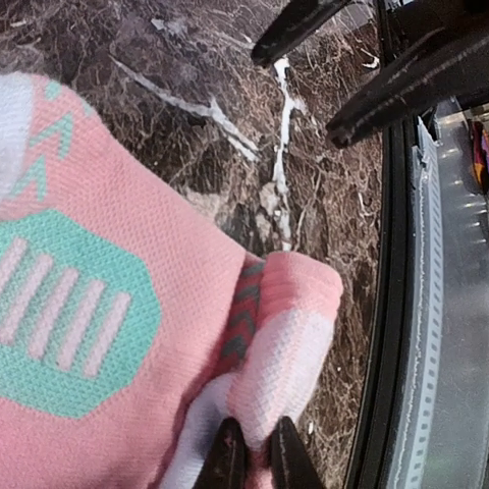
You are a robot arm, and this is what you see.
* **TCP correction for the pink fabric sock at column 96, row 308:** 1.5 in to the left / 1.6 in up
